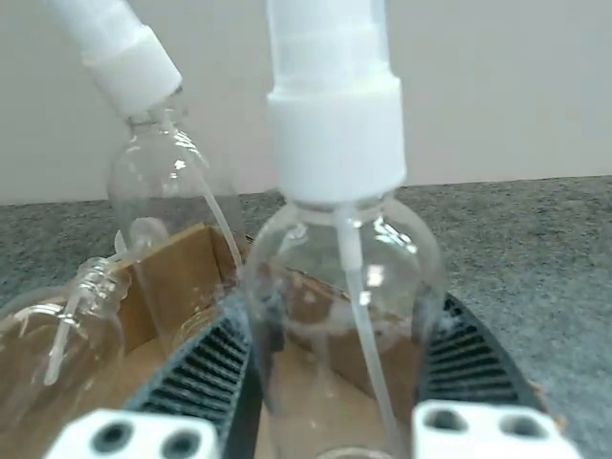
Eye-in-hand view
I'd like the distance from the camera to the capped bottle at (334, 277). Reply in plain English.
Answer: The capped bottle at (334, 277) appears at a camera distance of 8.0cm.
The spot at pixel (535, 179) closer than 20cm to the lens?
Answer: no
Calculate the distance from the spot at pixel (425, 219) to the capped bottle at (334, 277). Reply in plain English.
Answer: As the crow flies, the spot at pixel (425, 219) to the capped bottle at (334, 277) is 19.2cm.
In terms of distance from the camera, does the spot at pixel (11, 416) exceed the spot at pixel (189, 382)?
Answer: yes
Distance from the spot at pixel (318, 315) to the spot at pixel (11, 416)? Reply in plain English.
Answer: In the real scene, the spot at pixel (11, 416) and the spot at pixel (318, 315) are separated by 12.3cm, point to point.
